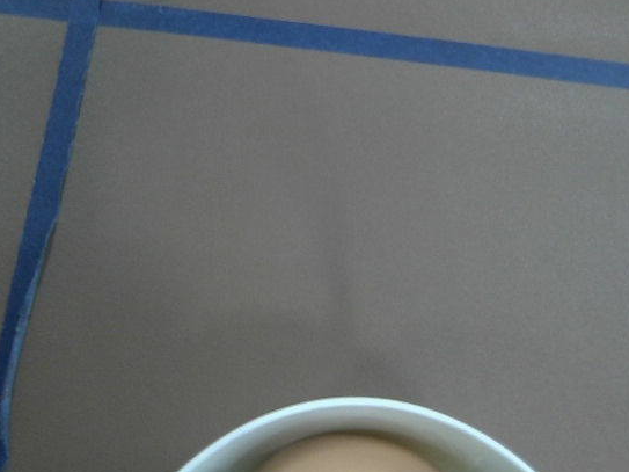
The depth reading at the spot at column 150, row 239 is 17.6 cm.
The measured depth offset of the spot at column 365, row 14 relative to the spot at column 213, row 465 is 5.4 cm.
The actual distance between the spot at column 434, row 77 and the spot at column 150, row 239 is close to 11.4 cm.
